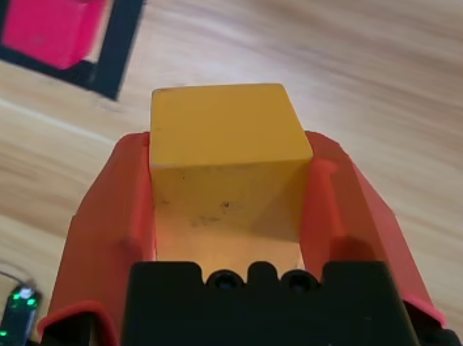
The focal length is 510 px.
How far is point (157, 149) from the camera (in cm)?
13.0
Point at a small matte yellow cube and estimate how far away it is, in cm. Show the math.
Location: (228, 150)
Opposite edges: (152, 183), (305, 177)
Size in the image = sqrt((305 - 152)^2 + (183 - 177)^2) = 153 px
True size ≈ 3.8 cm
Depth = focal length * true size / size in the image = 510 * 3.8 / 153 = 12.7 cm
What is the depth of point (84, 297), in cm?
9.0
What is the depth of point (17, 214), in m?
0.379
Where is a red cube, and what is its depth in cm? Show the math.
Location: (54, 13)
Opposite edges: (9, 4), (96, 33)
Size in the image = sqrt((96 - 9)^2 + (33 - 4)^2) = 92 px
True size ≈ 5.2 cm
Depth = focal length * true size / size in the image = 510 * 5.2 / 92 = 28.8 cm
